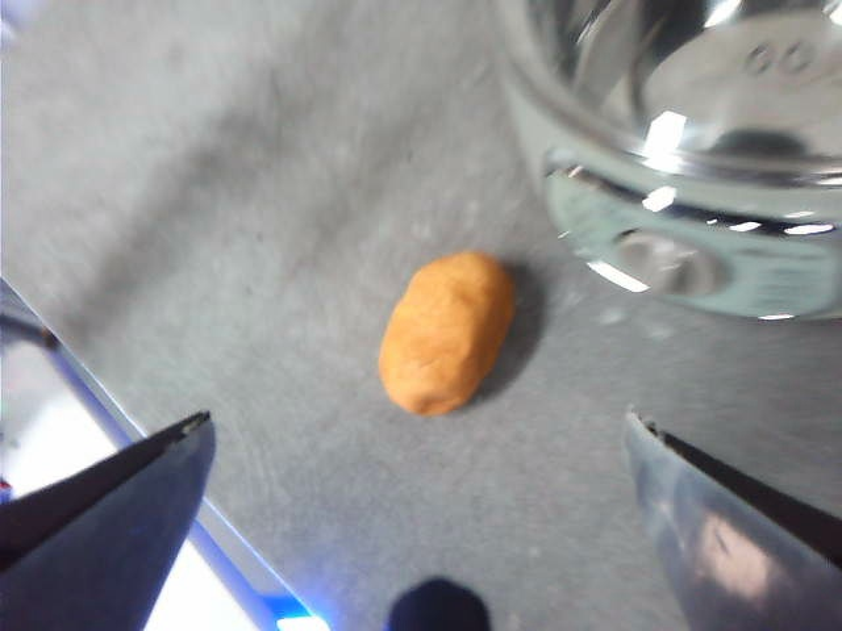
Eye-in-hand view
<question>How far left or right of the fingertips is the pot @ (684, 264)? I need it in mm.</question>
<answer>From here, 90 millimetres right.</answer>
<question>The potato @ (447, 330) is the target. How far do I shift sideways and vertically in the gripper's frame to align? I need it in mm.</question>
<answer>Shift 7 millimetres right and 40 millimetres down.</answer>
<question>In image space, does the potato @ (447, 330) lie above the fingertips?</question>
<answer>Yep.</answer>
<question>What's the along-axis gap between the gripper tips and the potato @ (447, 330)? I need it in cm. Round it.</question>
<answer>The potato @ (447, 330) is 16 centimetres ahead.</answer>
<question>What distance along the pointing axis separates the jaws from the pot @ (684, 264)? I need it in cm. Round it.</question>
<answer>About 10 centimetres, forward only.</answer>
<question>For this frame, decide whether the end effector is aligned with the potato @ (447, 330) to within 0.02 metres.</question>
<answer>nope</answer>
